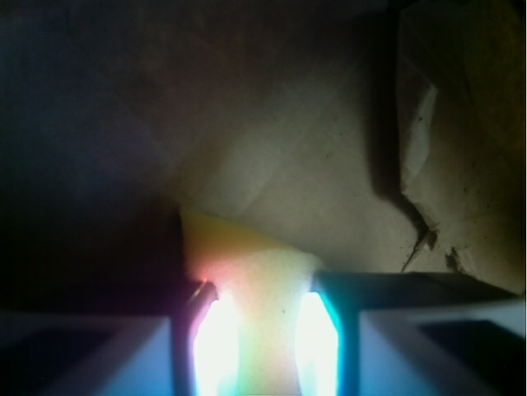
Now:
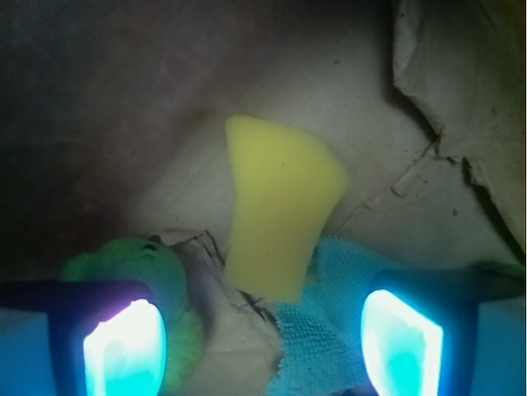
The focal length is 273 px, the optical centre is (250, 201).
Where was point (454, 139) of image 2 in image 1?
[443, 229]
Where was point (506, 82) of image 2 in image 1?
[481, 161]
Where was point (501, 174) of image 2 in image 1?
[475, 255]
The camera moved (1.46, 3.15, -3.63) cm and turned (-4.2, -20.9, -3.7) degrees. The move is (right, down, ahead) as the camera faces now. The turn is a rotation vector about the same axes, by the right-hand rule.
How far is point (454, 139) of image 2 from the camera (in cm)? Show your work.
Match in image 1: (443, 229)
Lens distortion: too large to triangulate
Depth ≈ 9.5 cm
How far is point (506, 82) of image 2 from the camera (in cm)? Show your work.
Match in image 1: (481, 161)
Lens distortion: too large to triangulate
Depth ≈ 9.1 cm
